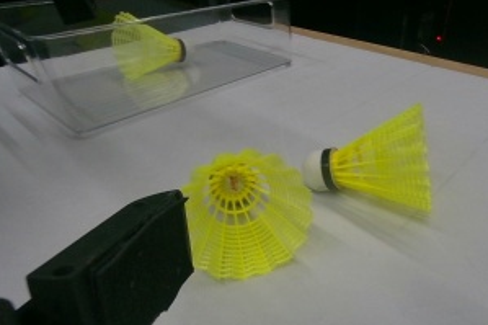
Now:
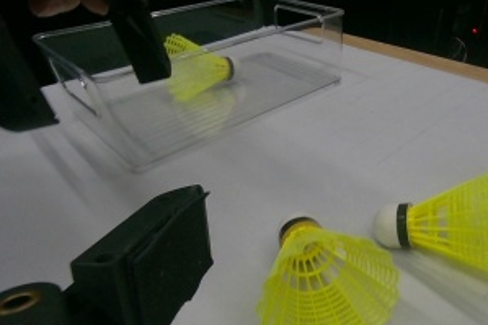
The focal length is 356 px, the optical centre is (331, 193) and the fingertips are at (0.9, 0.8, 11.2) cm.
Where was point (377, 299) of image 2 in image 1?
[296, 225]
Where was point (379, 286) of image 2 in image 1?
[297, 213]
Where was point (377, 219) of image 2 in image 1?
[304, 163]
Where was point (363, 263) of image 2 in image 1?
[283, 194]
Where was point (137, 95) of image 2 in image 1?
[87, 74]
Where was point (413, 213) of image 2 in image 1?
[336, 154]
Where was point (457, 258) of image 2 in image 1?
[375, 192]
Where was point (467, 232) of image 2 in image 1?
[385, 168]
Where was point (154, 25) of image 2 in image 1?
[94, 3]
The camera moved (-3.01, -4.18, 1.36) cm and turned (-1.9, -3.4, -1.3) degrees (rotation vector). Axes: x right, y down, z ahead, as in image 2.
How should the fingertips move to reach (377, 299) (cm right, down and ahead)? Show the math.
Match in image 1: (296, 225)
Lens distortion: small
With the camera's turn undone = (296, 225) rotated by (1.9, 3.4, 1.3) degrees = (317, 212)
Disparity in y = 212 − 299 = -87 px
Pixels from centre = 212 − 193 = 19 px
Depth = (focal length × move down − pixels from centre × move ahead) / disparity = (356 × (-4.18) − 19 × 1.36) / (-87) = (-1488.08 − 25.84) / (-87) = -1513.92 / (-87) = 17.4 cm
Right of the camera = (x − centre x) × depth / focal length = (377 − 331) × 17.4 / 356 = 2.2 cm
Down from the camera = (y − centre y) × depth / focal length = (299 − 193) × 17.4 / 356 = 5.2 cm
Offset = (right, down, depth) − fingertips = (2.2, 5.2, 17.4) − (0.9, 0.8, 11.2) = (1.3, 4.4, 6.2) cm
Between the fingers? no
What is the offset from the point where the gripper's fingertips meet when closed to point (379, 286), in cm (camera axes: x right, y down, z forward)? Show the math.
Match in image 1: (297, 213)
Lens distortion: small
With the camera's turn undone = (297, 213) rotated by (1.9, 3.4, 1.3) degrees = (318, 201)
Disparity in y = 201 − 286 = -85 px
Pixels from centre = 201 − 193 = 8 px
Depth = (focal length × move down − pixels from centre × move ahead) / disparity = (356 × (-4.18) − 8 × 1.36) / (-85) = (-1488.08 − 10.88) / (-85) = -1498.96 / (-85) = 17.6 cm
Right of the camera = (x − centre x) × depth / focal length = (379 − 331) × 17.6 / 356 = 2.4 cm
Down from the camera = (y − centre y) × depth / focal length = (286 − 193) × 17.6 / 356 = 4.6 cm
Offset = (right, down, depth) − fingertips = (2.4, 4.6, 17.6) − (0.9, 0.8, 11.2) = (1.5, 3.8, 6.4) cm
Between the fingers? no
